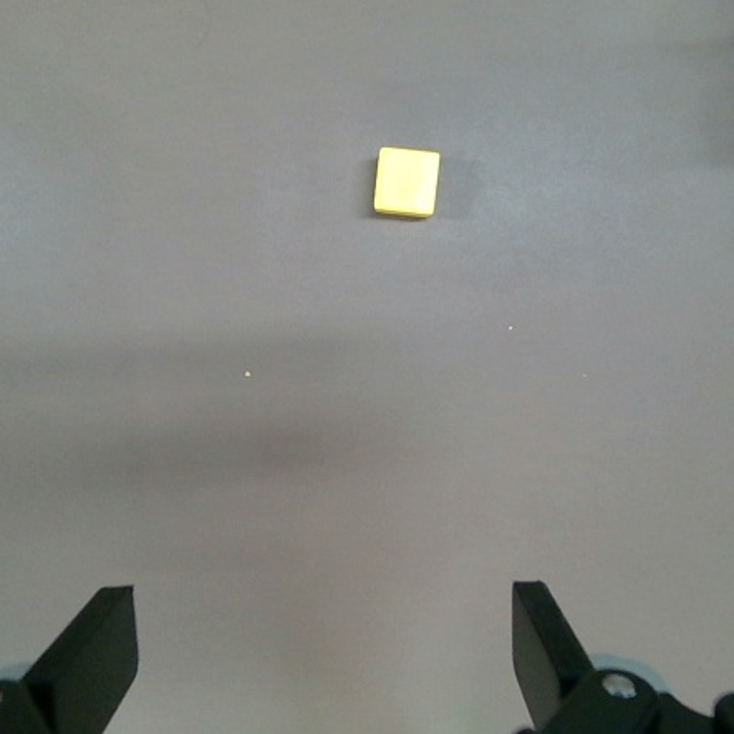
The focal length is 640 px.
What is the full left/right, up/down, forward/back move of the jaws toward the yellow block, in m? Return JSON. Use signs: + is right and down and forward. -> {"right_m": 0.046, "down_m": -0.155, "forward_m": 0.381}
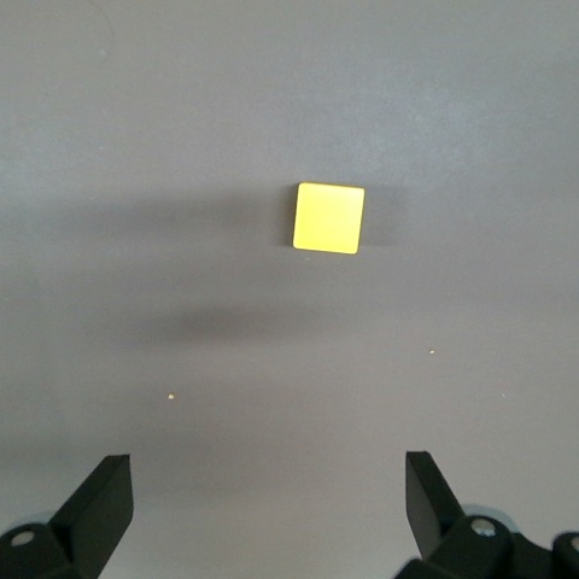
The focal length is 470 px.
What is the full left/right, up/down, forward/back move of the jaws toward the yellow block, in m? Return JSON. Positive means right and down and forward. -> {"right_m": 0.034, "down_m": -0.086, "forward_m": 0.201}
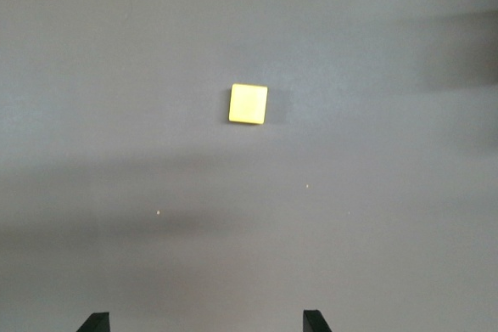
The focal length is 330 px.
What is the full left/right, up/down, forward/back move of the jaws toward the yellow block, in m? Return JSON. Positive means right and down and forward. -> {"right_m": 0.041, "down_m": -0.161, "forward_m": 0.311}
